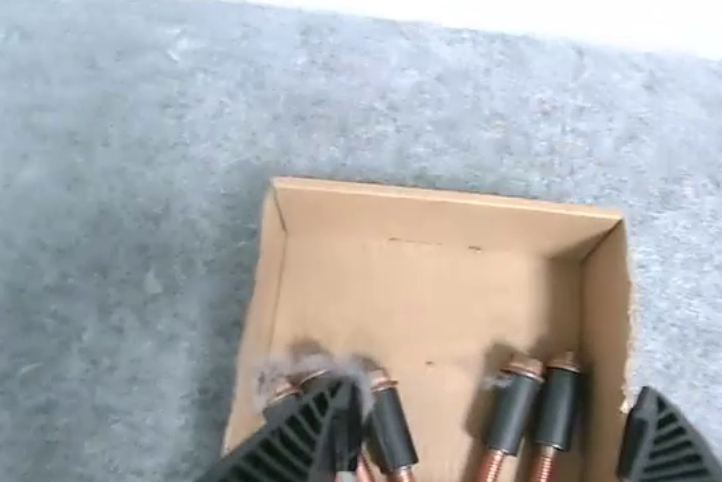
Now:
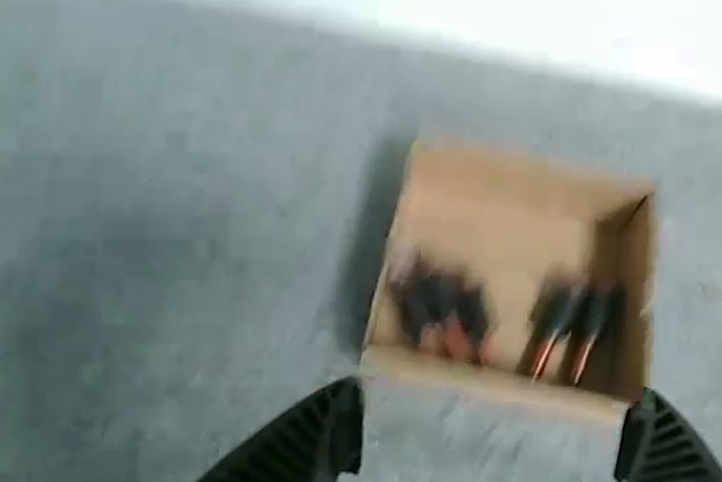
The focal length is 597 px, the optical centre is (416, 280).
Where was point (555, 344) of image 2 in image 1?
[502, 466]
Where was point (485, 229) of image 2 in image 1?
[388, 296]
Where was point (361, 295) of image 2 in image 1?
[215, 430]
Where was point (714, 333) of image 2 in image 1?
[720, 404]
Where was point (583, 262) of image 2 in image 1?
[530, 326]
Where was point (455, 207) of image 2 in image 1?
[343, 270]
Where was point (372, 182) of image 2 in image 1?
[217, 248]
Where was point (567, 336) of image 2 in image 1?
[518, 448]
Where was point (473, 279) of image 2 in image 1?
[378, 379]
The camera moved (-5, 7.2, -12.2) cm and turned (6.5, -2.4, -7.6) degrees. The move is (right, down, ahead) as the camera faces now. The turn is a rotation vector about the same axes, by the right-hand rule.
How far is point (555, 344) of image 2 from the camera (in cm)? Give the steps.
Same point in image 1: (502, 466)
Lens distortion: small
Without the rotation = (502, 466) rotated by (-6.5, 2.4, 7.6) degrees = (501, 557)
Shift in y = 557 - 344 = 213 px
Pixels from centre = 557 - 280 = 277 px
Depth = (focal length * move down - pixels from centre * move ahead) / shift = (597 * 7.2 - 277 * (-12.2)) / 213 = (4298.4 - (-3379.4)) / 213 = 7677.8 / 213 = 36.0 cm
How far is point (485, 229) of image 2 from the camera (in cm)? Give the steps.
Same point in image 1: (388, 296)
Lens distortion: small
Without the rotation = (388, 296) rotated by (-6.5, 2.4, 7.6) degrees = (406, 362)
Shift in y = 362 - 229 = 133 px
Pixels from centre = 362 - 280 = 82 px
Depth = (focal length * move down - pixels from centre * move ahead) / shift = (597 * 7.2 - 82 * (-12.2)) / 133 = (4298.4 - (-1000.4)) / 133 = 5298.8 / 133 = 39.8 cm
